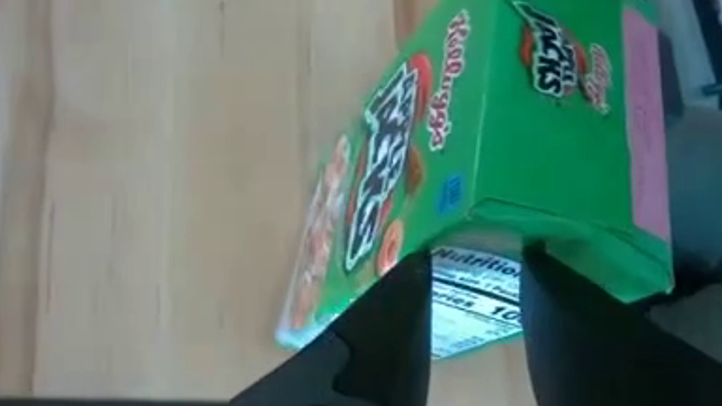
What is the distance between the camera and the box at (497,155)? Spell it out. One hundred two millimetres
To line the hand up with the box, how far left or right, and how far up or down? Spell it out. Right: one millimetre, up: twenty-four millimetres
